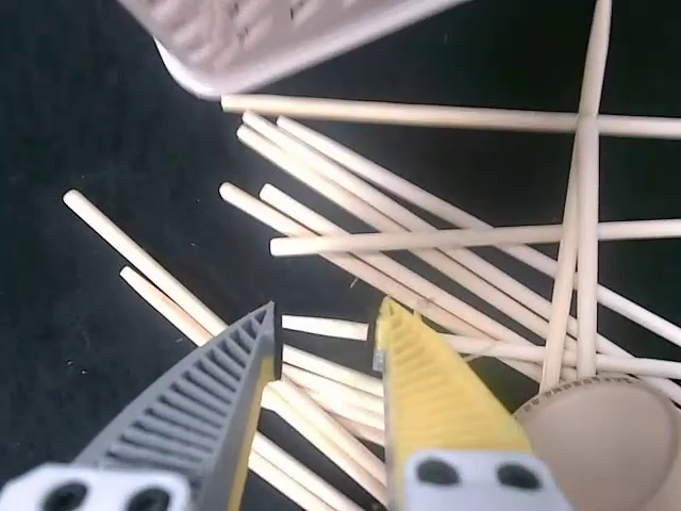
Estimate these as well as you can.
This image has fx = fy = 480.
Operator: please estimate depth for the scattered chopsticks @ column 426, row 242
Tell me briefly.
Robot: 16.8 cm or so.
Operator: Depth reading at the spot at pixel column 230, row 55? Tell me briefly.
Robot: 15.3 cm, roughly.
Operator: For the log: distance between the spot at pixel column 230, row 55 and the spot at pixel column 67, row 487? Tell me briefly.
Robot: I get 12.6 cm.
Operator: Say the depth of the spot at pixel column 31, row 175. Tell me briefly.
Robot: The camera is 17.5 cm from the spot at pixel column 31, row 175.
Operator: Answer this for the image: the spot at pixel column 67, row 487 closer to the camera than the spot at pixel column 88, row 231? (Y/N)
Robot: Y
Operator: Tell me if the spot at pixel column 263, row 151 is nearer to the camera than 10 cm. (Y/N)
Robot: N
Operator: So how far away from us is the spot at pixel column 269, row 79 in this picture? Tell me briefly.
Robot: It's roughly 17.3 cm from the lens.
